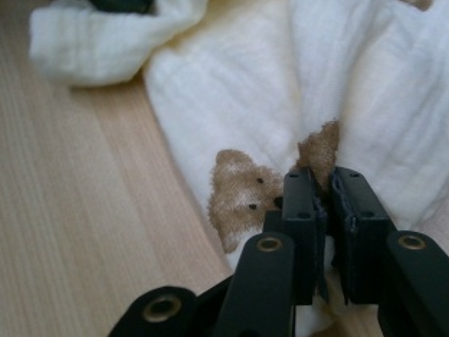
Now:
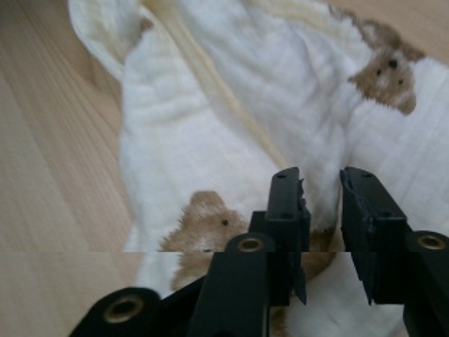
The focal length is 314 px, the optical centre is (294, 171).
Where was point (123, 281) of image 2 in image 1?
hidden
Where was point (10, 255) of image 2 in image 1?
[68, 250]
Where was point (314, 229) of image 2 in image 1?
hidden
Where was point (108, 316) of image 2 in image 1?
on the gripper
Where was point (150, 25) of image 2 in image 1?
out of view
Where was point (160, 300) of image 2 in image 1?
on the gripper
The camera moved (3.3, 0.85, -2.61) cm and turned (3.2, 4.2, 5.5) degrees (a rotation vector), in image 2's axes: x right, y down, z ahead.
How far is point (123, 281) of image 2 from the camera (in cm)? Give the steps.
Match in image 1: hidden, so can't triangulate
Depth ~ 12.8 cm
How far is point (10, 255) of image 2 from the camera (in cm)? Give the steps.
Match in image 1: (68, 250)
Lens distortion: small
Without the rotation = (68, 250) rotated by (-3.2, -4.2, -5.5) degrees = (37, 298)
Disparity in y = 298 - 255 = 43 px
Pixels from centre = 298 - 171 = 127 px
Depth = (focal length * move down - pixels from centre * move ahead) / disparity = (314 * 0.85 - 127 * (-2.61)) / 43 = (266.9 - (-331.47)) / 43 = 598.37 / 43 = 13.9 cm
